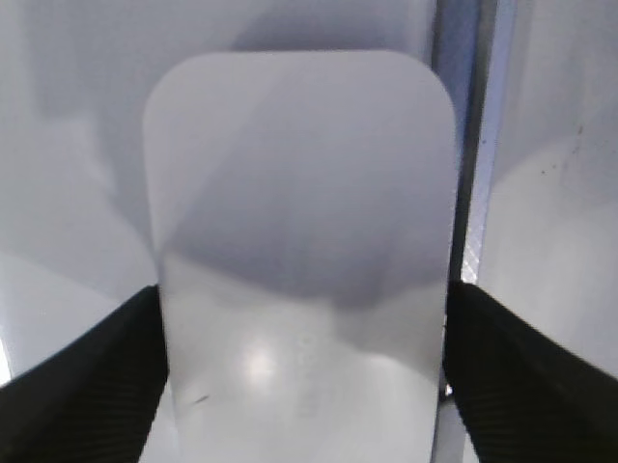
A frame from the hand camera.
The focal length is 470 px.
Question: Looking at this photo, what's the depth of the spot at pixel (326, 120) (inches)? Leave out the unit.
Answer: 3.9

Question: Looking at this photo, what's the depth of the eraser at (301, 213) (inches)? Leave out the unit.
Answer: 4.0

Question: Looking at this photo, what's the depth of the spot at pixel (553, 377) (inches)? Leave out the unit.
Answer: 3.0

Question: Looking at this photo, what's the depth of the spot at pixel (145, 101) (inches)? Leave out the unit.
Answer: 4.8

